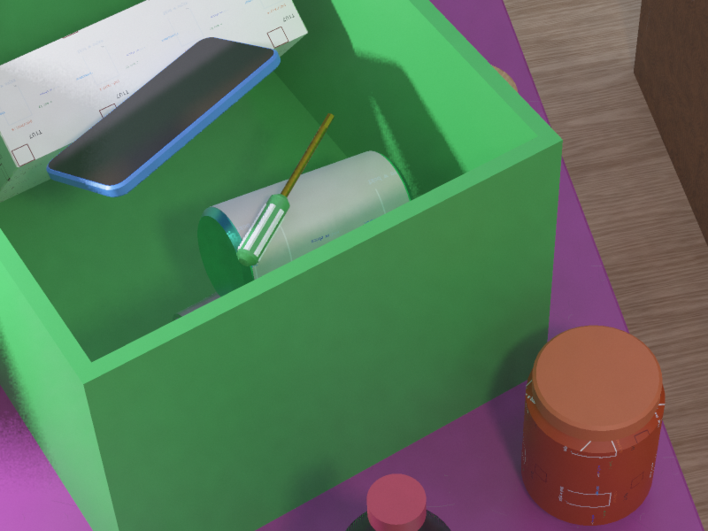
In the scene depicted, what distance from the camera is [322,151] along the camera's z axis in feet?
4.513

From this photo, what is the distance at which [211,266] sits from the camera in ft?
3.892

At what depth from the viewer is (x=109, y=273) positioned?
1314mm

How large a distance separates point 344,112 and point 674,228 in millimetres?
994

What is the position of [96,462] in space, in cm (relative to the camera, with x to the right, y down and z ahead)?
(-14.1, 10.8, 106.6)

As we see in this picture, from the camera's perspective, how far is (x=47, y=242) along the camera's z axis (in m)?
1.332

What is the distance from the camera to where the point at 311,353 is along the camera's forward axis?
1.089 metres

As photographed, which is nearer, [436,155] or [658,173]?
[436,155]

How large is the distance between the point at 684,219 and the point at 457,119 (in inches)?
44.77

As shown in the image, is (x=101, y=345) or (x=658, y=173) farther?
(x=658, y=173)

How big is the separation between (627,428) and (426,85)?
0.810 ft

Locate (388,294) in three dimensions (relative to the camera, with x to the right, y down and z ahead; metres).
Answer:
(0.020, 0.016, 1.092)

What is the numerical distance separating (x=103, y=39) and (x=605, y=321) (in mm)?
373

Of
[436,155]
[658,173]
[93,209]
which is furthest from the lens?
[658,173]

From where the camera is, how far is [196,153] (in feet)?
4.523

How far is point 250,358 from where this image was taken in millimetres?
1059

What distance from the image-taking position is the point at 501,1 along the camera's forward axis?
1.469m
